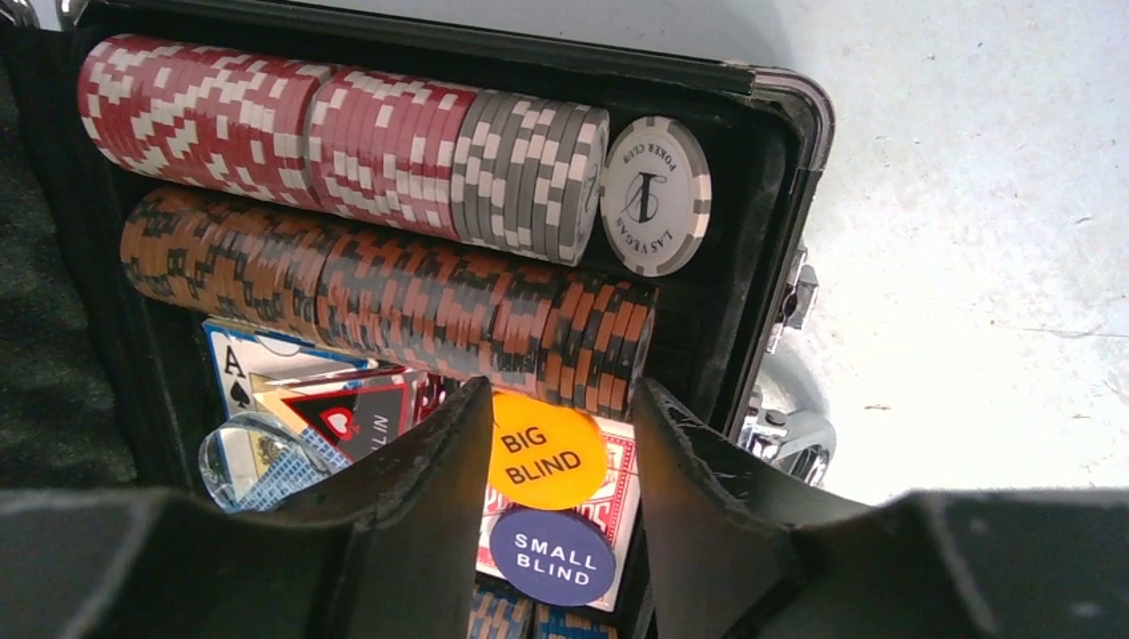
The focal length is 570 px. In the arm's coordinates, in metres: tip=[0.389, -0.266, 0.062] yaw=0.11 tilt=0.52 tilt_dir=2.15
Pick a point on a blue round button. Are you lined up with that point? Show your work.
Blue round button: at (550, 549)
Spot straight below the gripper: (564, 383)
Error right in the image ≈ -0.011 m
Error up in the image ≈ -0.082 m
Image right, in the arm's axes = (cos(yaw), sin(yaw)) = (cos(0.11), sin(0.11)) = (0.994, 0.110)
Image up, in the arm's axes = (-sin(yaw), cos(yaw)) = (-0.110, 0.994)
Move = error right · image right + error up · image up = -0.011 · (0.994, 0.110) + (-0.082) · (-0.110, 0.994) = (-0.002, -0.083) m
Goal = tip + move = (0.389, -0.266) + (-0.002, -0.083) = (0.387, -0.349) m
Distance to move = √((-0.002)² + (-0.083)²) = 0.083 m
Lined up (within 0.02 m)? 0.083 ≥ 0.02, so no
